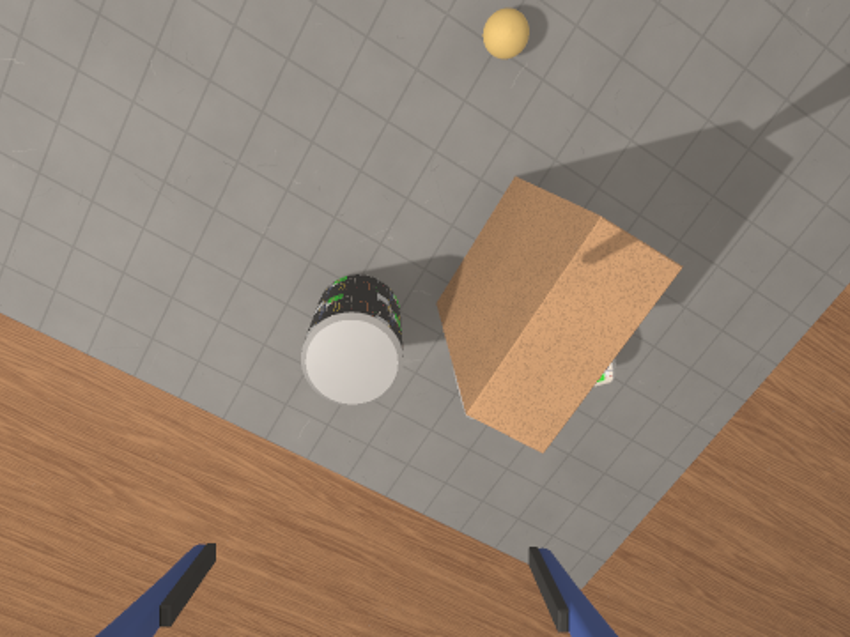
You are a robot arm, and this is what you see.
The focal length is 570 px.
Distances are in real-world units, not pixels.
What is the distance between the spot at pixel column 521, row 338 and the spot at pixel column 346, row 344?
143 mm
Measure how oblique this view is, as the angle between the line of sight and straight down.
20°
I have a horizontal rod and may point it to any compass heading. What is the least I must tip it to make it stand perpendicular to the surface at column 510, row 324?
0°
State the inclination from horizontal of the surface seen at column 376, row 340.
1°
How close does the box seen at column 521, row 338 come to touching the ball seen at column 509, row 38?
89 mm
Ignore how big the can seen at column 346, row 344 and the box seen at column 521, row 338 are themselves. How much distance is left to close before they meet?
33 mm
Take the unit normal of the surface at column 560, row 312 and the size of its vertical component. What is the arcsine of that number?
90°
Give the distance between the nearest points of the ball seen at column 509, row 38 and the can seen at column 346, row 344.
198 mm
